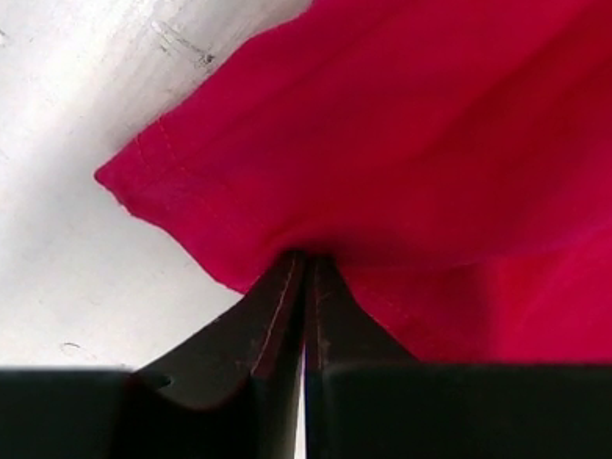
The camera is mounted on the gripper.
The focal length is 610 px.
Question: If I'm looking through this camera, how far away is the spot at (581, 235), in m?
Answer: Looks like 0.137 m.

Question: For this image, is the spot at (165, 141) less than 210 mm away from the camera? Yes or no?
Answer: Yes

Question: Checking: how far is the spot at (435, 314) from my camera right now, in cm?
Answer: 15.9 cm or so.

